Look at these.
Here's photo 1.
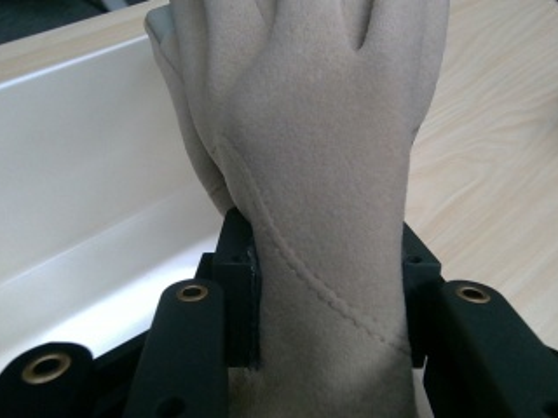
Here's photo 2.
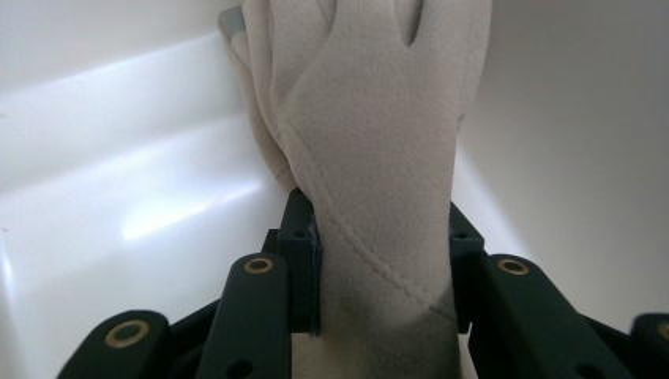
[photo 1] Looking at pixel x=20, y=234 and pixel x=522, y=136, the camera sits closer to pixel x=20, y=234.
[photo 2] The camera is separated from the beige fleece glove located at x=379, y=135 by 8.2 cm.
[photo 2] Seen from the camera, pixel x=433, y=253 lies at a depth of 7.5 cm.
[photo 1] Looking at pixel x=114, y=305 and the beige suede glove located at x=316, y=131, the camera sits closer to the beige suede glove located at x=316, y=131.
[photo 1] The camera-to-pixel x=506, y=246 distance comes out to 33.0 cm.
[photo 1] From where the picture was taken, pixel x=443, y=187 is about 35.1 cm away.
